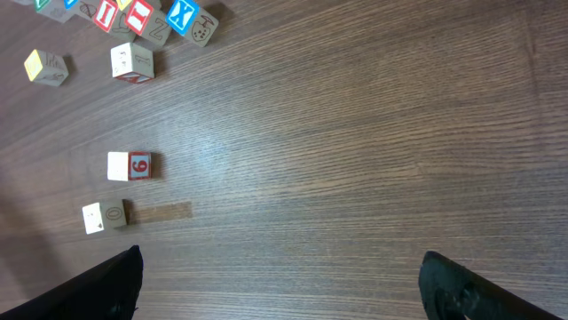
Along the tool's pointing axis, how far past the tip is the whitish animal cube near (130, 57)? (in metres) 0.227 meters
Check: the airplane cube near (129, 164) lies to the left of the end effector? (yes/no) yes
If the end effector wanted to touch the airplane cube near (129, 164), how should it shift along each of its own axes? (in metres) left 0.154 meters, then down 0.053 meters, then forward 0.188 meters
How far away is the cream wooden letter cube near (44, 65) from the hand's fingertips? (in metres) 0.408 meters
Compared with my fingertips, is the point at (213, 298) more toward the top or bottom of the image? bottom
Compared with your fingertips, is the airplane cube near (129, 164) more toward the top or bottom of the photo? top
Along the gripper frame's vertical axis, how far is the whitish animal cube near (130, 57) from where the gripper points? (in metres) up 0.045 meters
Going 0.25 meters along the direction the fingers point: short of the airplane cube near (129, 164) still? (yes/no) no
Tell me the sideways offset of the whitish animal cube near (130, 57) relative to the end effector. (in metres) left 0.151 meters
